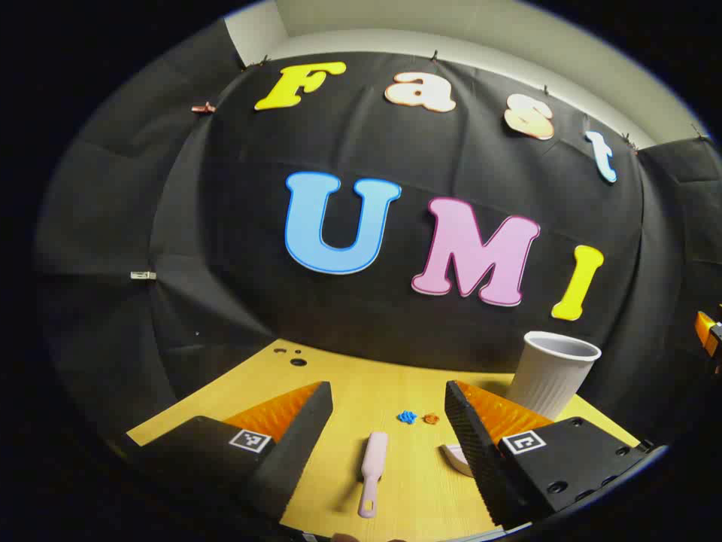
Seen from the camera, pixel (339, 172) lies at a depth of 24.3 inches.
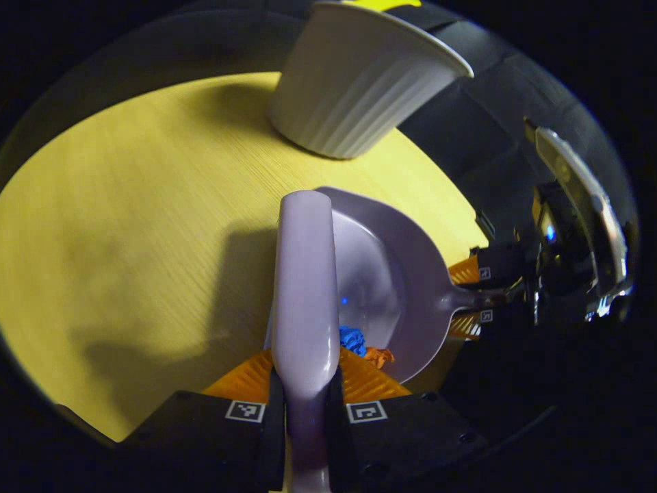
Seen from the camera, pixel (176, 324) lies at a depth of 5.7 inches.
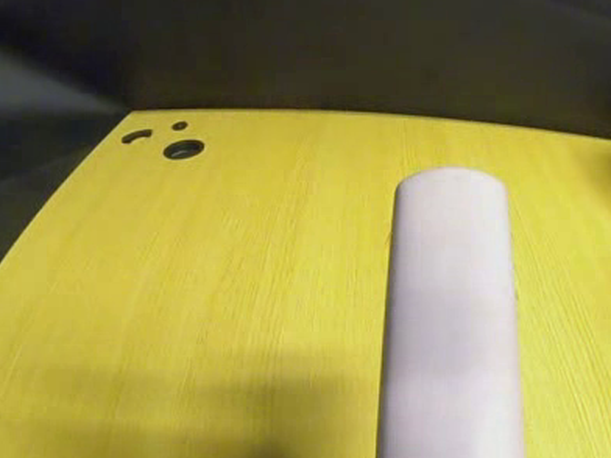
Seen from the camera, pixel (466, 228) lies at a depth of 5.0 inches.
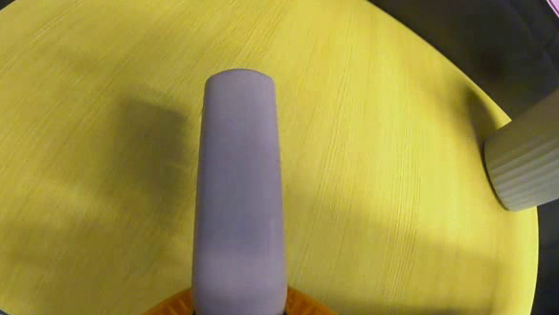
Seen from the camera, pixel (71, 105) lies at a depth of 8.3 inches.
